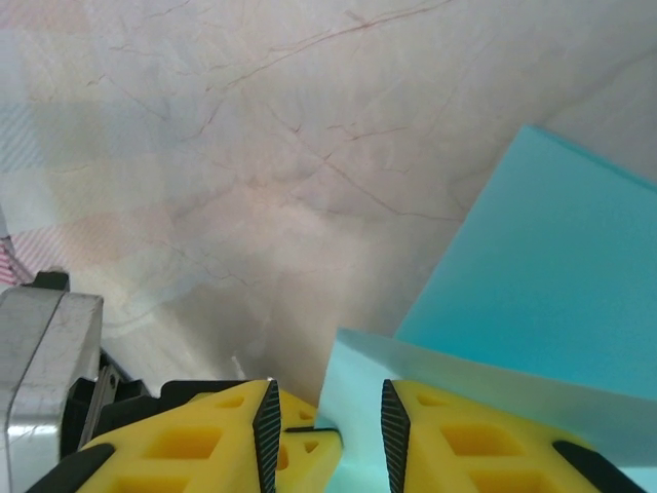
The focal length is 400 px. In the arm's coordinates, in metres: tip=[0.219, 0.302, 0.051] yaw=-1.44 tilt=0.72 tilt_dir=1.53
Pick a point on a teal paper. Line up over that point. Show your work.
Teal paper: at (541, 288)
Where the gripper would land: (367, 369)
Error right in the picture ≈ 0.031 m
Error up in the picture ≈ 0.023 m
Picture right, in the arm's axes = (cos(yaw), sin(yaw)) = (cos(-1.44), sin(-1.44)) = (0.130, -0.991)
Picture up, in the arm's axes = (-sin(yaw), cos(yaw)) = (0.991, 0.130)
Move = error right × picture right + error up × picture up = 0.031 × (0.130, -0.991) + 0.023 × (0.991, 0.130) = (0.027, -0.028) m
Target = tip + move = (0.219, 0.302) + (0.027, -0.028) = (0.246, 0.274) m
Distance to move = √(0.027² + (-0.028)²) = 0.039 m
Lined up to begin with (within 0.02 m)? 0.039 ≥ 0.02, so no
